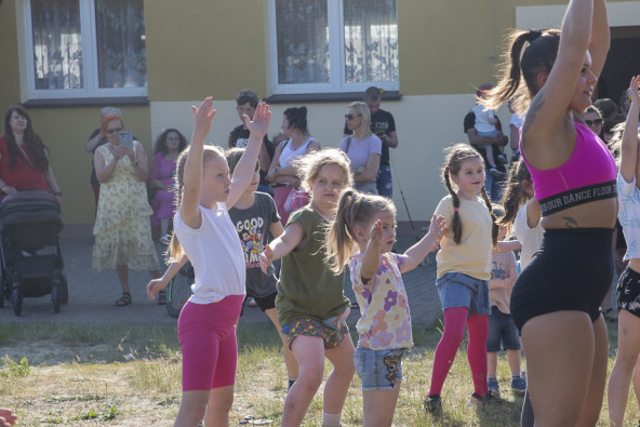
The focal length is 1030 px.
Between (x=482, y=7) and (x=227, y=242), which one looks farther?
(x=482, y=7)

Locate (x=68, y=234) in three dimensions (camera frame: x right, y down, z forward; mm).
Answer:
(-3854, 322, 16128)

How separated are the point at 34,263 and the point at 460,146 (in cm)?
551

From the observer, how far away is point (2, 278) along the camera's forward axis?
10613 mm

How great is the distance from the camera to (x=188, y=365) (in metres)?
4.60

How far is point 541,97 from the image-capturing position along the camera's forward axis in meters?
3.37

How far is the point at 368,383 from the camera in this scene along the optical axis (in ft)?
15.0

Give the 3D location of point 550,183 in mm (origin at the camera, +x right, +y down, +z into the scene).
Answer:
(787, -104, 3487)

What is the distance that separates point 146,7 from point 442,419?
36.2ft

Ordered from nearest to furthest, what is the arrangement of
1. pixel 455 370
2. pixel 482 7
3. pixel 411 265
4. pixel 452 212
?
pixel 411 265, pixel 452 212, pixel 455 370, pixel 482 7

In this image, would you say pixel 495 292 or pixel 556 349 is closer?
pixel 556 349

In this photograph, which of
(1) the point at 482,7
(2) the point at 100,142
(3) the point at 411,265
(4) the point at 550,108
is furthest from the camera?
(1) the point at 482,7

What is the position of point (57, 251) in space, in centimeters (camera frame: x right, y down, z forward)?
(-262, 38, 1050)

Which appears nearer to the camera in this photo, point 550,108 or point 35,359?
point 550,108

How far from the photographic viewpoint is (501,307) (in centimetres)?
665

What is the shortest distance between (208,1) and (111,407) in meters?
9.74

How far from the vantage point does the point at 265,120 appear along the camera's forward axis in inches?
197

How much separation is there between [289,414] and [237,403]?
4.67 feet

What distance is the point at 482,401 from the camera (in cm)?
631

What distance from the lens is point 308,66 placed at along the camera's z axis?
1557 cm

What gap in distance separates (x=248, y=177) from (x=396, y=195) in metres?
9.86

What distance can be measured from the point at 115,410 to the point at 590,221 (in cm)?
406

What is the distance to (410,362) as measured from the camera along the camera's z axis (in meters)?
7.53
